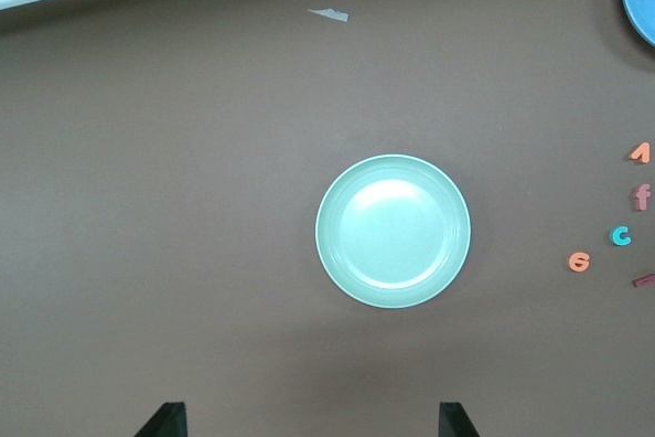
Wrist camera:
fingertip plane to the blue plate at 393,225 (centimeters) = 40.4
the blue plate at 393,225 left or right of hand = right
